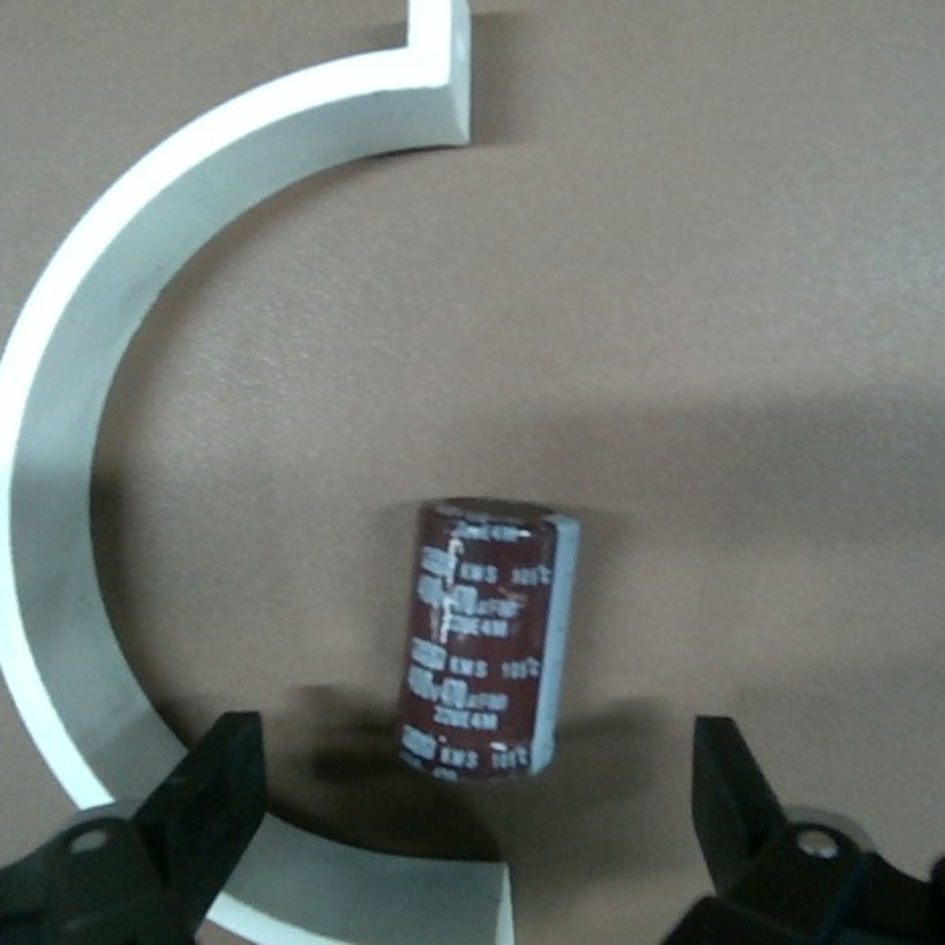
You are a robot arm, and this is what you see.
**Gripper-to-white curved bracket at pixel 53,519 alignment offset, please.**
8.0 cm left, 5.3 cm up.

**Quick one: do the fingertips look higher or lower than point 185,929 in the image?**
Higher.

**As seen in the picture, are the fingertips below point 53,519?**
Yes.

